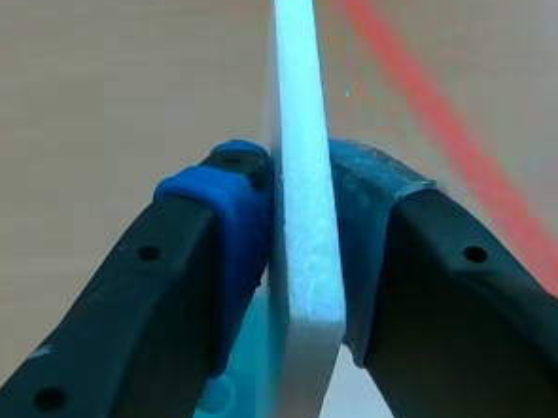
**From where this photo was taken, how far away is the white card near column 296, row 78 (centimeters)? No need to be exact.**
11 centimeters.

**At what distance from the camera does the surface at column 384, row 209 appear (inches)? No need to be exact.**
4 inches.

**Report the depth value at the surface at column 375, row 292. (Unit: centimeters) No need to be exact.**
11 centimeters.

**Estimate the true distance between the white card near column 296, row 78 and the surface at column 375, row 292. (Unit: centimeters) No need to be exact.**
3 centimeters.

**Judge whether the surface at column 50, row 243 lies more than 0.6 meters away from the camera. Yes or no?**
No.

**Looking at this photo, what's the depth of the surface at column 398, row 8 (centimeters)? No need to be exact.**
42 centimeters.

